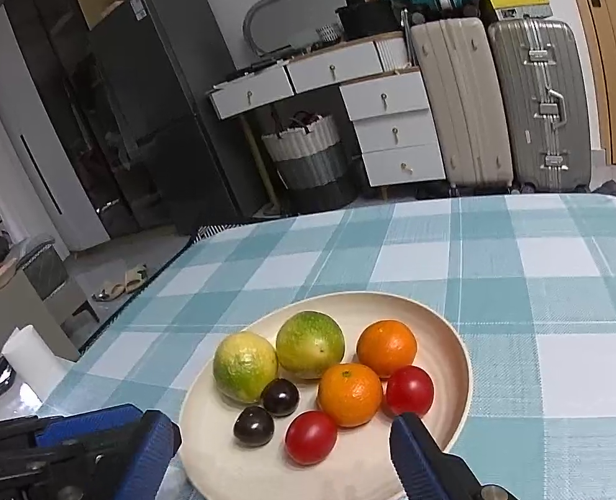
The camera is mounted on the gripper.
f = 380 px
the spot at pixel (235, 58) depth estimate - 78.7 inches
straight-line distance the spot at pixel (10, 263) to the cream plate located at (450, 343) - 50.2 inches
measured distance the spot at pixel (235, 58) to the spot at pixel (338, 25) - 27.6 inches
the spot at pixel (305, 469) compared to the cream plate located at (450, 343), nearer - the spot at pixel (305, 469)
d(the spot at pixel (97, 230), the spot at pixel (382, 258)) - 108.8 inches
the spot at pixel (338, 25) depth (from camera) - 61.6 inches
